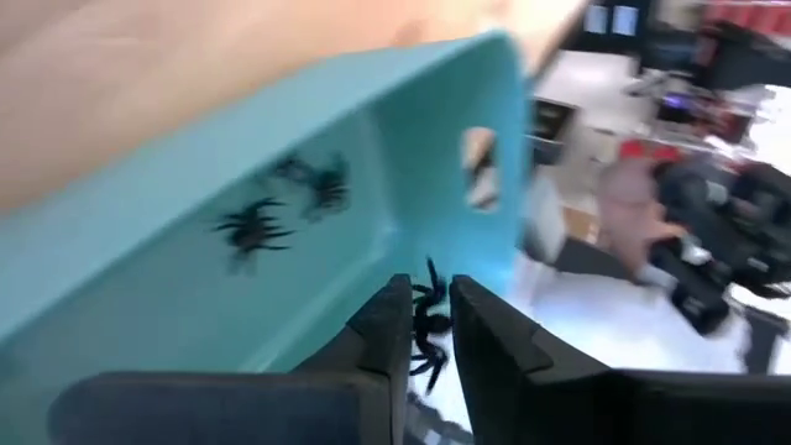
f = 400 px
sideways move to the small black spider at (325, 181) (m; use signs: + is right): -0.05
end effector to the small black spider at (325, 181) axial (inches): 4
